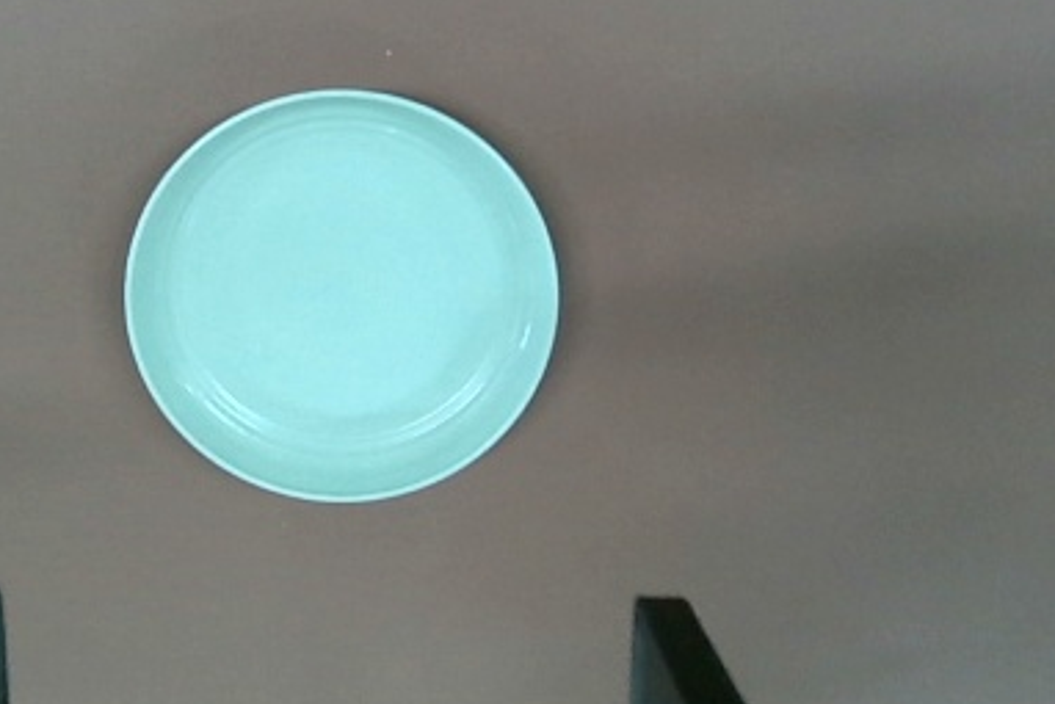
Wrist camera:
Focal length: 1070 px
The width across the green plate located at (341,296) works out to 0.20 metres.
